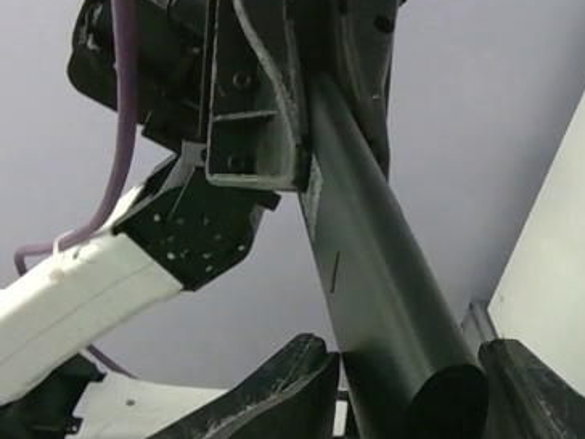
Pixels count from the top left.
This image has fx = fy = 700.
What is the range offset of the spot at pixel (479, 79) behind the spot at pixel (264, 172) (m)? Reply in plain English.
0.468 meters behind.
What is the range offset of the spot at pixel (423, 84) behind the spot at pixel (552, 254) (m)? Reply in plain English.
0.106 meters behind.
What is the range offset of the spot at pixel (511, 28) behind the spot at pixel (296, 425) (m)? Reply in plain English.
0.598 meters behind.
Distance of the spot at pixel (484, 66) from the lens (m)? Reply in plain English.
The camera is 0.713 meters from the spot at pixel (484, 66).
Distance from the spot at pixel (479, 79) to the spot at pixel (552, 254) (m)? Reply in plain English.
They're about 0.209 meters apart.
